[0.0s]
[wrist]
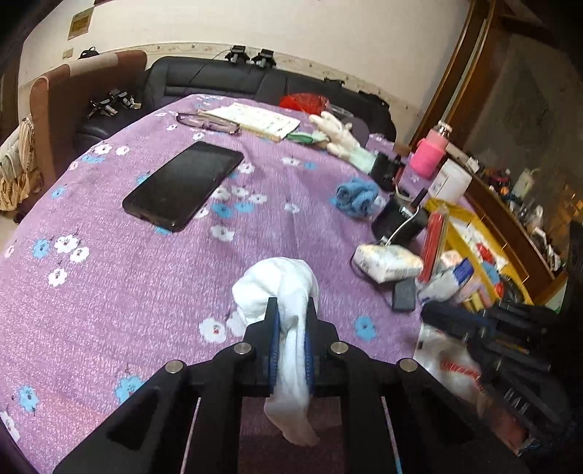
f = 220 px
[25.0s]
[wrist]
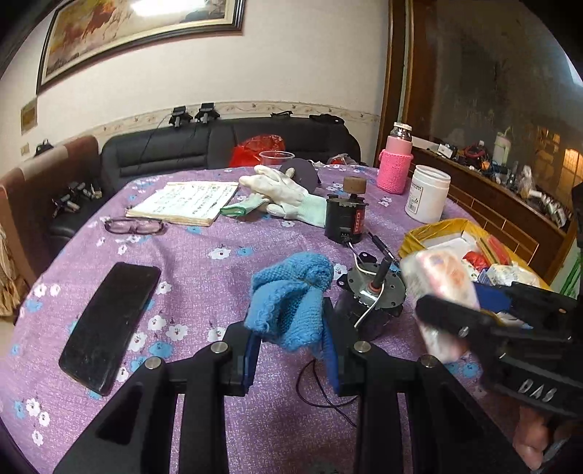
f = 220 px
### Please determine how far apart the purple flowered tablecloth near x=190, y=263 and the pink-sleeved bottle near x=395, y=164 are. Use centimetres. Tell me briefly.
The distance is about 50.0 centimetres.

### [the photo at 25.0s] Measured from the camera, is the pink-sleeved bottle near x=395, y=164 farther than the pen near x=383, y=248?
yes

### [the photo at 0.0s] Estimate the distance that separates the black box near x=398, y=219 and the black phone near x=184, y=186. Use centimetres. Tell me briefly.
Looks like 23.7 centimetres.

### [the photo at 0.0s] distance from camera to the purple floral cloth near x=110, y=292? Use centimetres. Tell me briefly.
Looks like 11.9 centimetres.

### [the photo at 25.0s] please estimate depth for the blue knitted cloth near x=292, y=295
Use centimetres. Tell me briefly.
Estimated at 9.6 centimetres.

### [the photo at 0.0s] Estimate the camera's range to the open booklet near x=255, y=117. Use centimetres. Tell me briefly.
I'd estimate 45.7 centimetres.

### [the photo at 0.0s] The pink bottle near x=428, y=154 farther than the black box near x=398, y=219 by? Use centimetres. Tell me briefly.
It's 28.4 centimetres deeper.

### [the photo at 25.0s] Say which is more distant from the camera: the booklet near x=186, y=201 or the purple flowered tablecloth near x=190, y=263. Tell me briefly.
Probably the booklet.

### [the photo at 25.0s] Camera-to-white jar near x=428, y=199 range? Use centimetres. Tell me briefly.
It's 37.8 centimetres away.

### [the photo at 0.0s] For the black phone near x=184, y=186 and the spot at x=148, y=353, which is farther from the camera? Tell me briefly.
The black phone near x=184, y=186 is the more distant one.

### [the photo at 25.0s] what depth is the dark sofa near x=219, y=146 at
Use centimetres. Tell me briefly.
The depth is 122.2 centimetres.

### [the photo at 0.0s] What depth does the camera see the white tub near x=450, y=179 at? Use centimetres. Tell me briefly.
Estimated at 41.6 centimetres.

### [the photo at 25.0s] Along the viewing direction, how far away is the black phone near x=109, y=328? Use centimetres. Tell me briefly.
That's 15.4 centimetres.

